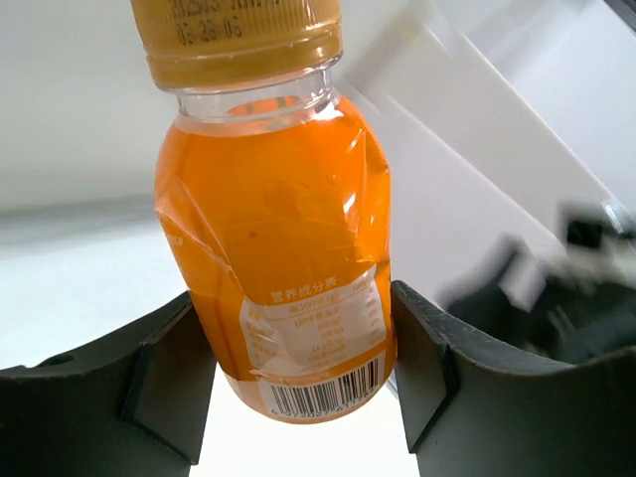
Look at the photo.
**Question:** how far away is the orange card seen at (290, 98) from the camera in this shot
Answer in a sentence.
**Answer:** This photo doesn't show any orange card.

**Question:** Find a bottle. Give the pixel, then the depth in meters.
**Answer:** (273, 229), 0.079 metres

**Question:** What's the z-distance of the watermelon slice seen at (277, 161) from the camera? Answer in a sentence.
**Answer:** I don't see a watermelon slice.

